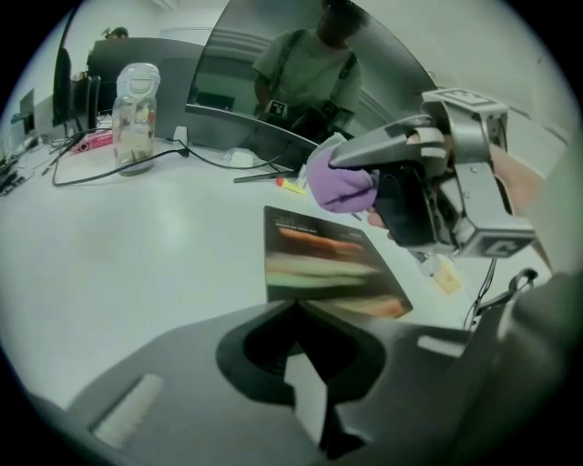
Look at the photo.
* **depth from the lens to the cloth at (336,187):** 128 millimeters
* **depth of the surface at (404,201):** 118 millimeters
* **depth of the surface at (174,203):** 150 millimeters
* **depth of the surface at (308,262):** 166 millimeters
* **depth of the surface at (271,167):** 382 millimeters
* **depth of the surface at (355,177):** 118 millimeters
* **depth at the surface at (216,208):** 175 millimeters
